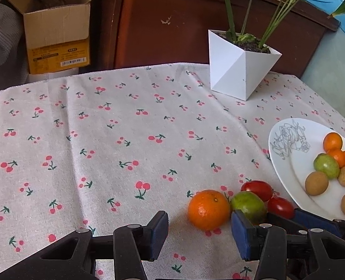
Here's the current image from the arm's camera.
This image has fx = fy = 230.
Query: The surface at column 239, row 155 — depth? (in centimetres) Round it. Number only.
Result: 25
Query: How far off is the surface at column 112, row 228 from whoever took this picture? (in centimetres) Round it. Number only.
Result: 16
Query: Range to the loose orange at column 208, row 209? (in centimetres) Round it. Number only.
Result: 16
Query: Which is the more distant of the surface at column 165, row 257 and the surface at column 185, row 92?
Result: surface at column 185, row 92
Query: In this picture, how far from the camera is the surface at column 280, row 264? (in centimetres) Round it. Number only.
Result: 6
